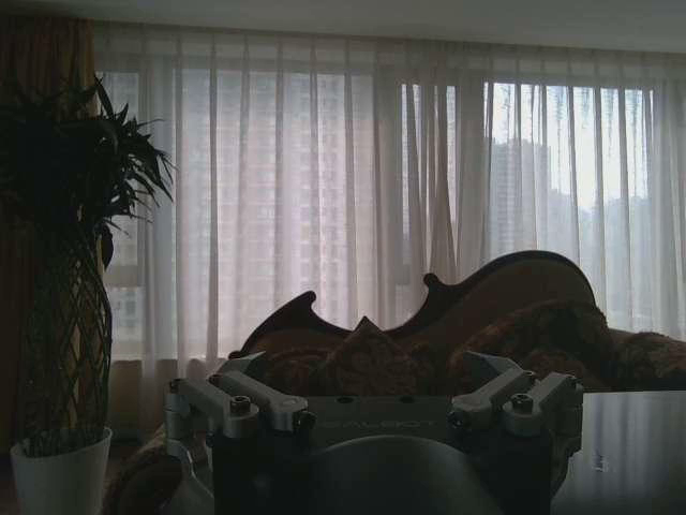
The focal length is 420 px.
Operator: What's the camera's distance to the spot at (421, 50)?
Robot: 249.0 centimeters or so.
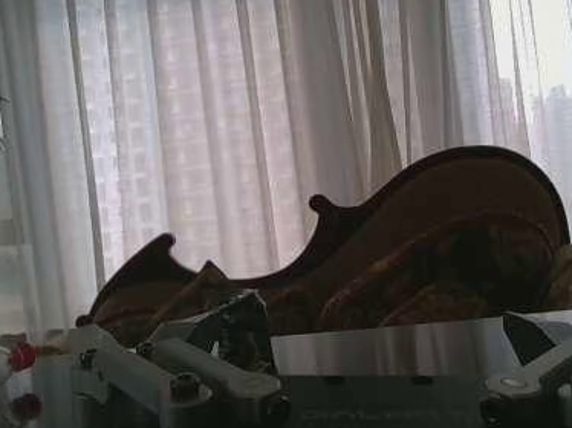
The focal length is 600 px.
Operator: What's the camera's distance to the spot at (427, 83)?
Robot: 249.9 centimeters or so.
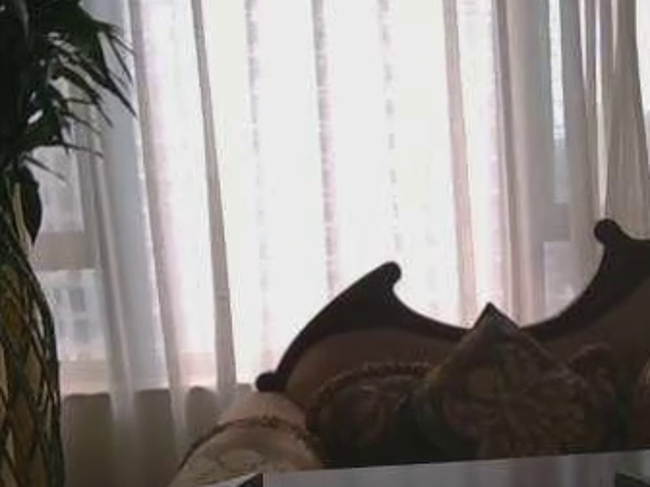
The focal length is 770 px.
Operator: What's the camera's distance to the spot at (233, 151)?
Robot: 243.7 centimeters or so.
